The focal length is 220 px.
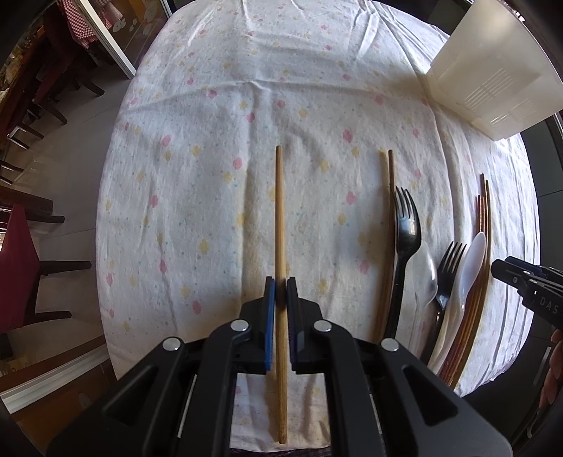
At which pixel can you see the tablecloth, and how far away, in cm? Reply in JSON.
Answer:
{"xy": [197, 148], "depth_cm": 14.7}

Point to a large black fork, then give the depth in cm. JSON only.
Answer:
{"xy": [405, 239], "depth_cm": 13.2}

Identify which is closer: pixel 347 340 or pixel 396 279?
pixel 347 340

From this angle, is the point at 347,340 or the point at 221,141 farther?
the point at 221,141

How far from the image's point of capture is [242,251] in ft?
0.462

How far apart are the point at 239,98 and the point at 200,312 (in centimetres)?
16.7

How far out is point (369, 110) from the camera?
5.97 inches

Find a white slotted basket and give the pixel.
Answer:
(493, 74)

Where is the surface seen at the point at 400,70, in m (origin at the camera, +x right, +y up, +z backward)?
(0.131, 0.173, -0.158)

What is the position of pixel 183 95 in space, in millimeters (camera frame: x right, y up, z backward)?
(-84, 120, -150)

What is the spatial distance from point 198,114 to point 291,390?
229 millimetres

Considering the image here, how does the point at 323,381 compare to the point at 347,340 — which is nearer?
the point at 347,340

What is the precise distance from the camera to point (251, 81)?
152mm

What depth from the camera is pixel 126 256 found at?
0.139 m

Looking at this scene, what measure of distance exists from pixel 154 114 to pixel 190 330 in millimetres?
183

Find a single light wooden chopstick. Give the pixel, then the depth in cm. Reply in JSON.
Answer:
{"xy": [280, 225], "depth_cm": 13.4}

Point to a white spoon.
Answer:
(470,267)

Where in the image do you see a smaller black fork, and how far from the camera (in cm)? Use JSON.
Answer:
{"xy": [448, 271], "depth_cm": 13.7}

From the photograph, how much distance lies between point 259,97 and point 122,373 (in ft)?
0.905

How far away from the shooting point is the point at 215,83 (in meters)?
0.152

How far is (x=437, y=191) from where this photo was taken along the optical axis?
0.146 metres

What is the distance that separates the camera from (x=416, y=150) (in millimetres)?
149

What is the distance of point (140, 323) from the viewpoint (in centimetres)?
13.4
